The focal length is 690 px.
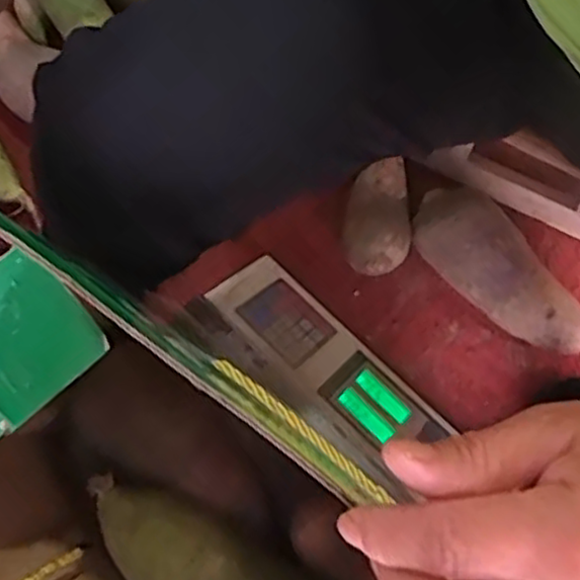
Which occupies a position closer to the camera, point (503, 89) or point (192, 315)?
point (503, 89)

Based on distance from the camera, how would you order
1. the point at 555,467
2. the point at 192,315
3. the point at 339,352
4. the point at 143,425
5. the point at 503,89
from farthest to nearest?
the point at 339,352
the point at 192,315
the point at 143,425
the point at 503,89
the point at 555,467

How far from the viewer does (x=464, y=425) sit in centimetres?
65.8

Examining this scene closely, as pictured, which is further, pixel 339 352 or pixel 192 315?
pixel 339 352

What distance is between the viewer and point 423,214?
0.645 m

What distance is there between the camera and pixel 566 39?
1.022 feet

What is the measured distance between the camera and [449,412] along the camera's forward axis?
26.12 inches

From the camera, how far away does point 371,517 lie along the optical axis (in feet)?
0.736

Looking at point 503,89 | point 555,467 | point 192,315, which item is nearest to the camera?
point 555,467

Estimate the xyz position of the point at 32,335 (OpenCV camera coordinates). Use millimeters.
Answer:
(-125, 19, 368)

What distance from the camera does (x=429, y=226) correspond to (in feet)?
2.096

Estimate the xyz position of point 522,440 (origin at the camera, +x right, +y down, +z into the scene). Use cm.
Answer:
(7.2, 4.5, 21.6)

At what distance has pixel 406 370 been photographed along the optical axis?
2.245 feet

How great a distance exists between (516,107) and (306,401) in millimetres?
303

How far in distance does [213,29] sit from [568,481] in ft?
0.851

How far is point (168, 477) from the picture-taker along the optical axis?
0.490m

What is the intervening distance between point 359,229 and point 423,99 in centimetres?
24.3

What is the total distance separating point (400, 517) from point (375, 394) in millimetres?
451

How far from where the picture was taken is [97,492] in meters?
0.471

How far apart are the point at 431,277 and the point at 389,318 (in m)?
0.062

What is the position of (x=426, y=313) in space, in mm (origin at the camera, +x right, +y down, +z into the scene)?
(141, 20, 704)

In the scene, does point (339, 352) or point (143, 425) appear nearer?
point (143, 425)

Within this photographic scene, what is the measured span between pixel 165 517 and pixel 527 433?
0.290 metres
